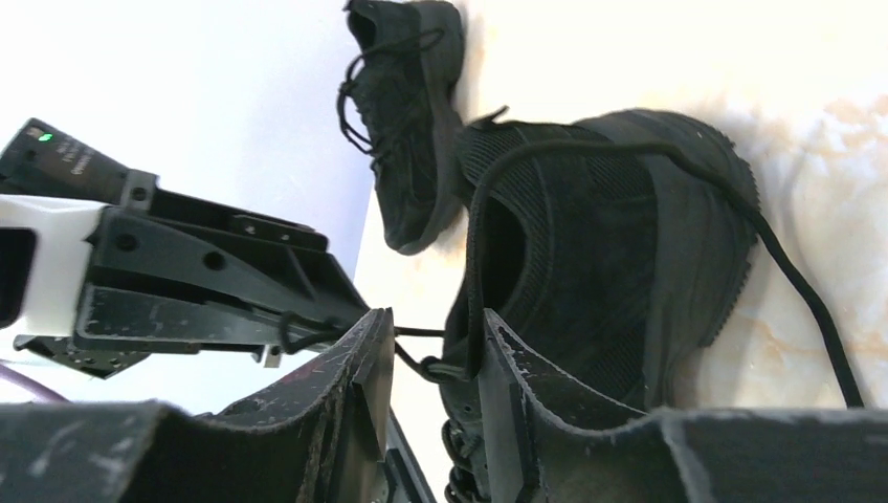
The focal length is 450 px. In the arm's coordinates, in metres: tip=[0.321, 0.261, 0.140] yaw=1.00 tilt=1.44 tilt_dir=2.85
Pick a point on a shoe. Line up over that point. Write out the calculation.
Shoe: at (408, 34)
Where the gripper would land: (533, 330)
Gap right in the picture ≈ -0.175 m
Gap up in the picture ≈ 0.334 m
Picture right, in the arm's axes = (cos(yaw), sin(yaw)) = (cos(1.00), sin(1.00)) = (0.540, 0.841)
Picture up, in the arm's axes = (-sin(yaw), cos(yaw)) = (-0.841, 0.540)
Move = gap right · picture right + gap up · picture up = -0.175 · (0.540, 0.841) + 0.334 · (-0.841, 0.540) = (-0.375, 0.033) m
Goal = tip + move = (0.321, 0.261) + (-0.375, 0.033) = (-0.054, 0.294) m
Length of the move = √((-0.375)² + 0.033²) = 0.376 m
Lined up to begin with (within 0.02 m)? 0.376 ≥ 0.02, so no
